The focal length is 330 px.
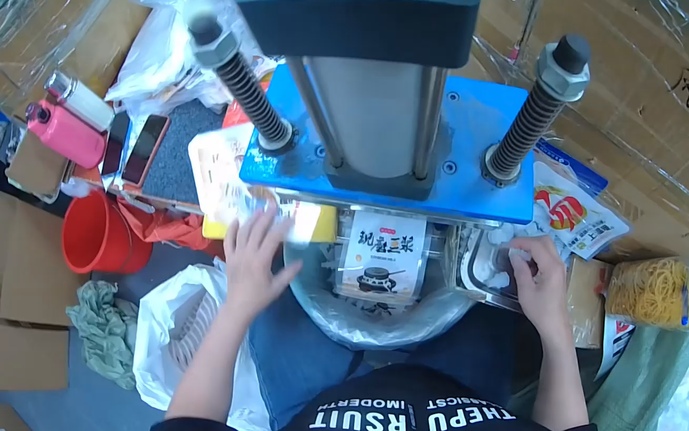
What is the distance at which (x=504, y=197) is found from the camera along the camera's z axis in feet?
0.71

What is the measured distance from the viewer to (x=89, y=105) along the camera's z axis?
1.754 feet

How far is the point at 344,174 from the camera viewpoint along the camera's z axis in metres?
0.22

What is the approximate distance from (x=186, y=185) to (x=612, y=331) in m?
0.74

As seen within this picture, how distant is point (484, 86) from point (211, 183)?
15.35 inches

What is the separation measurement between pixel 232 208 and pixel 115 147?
0.42 m

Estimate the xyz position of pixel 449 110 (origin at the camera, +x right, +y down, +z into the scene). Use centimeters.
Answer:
(8.6, -8.4, 24.3)

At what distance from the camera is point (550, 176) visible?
0.31m

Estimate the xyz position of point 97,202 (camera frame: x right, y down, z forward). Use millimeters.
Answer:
(-933, -29, 966)

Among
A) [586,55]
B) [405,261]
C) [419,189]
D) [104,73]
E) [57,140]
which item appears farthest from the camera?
[104,73]

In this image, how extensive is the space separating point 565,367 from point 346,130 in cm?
36.8

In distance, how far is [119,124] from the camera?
60.7 cm

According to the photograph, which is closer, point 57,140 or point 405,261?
point 405,261

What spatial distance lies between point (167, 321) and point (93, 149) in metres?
0.49

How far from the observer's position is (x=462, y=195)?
0.22 metres

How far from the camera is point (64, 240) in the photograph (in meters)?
1.01

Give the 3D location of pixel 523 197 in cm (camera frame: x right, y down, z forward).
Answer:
(13.4, -1.1, 21.7)

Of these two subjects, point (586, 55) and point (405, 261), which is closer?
point (586, 55)

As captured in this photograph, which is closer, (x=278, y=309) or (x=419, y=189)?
(x=419, y=189)

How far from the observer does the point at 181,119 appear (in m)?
0.58

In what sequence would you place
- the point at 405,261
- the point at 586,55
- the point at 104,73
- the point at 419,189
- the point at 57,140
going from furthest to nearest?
the point at 104,73, the point at 57,140, the point at 405,261, the point at 419,189, the point at 586,55

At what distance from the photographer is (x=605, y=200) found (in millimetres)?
274

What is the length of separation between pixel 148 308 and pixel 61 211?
2.816 ft
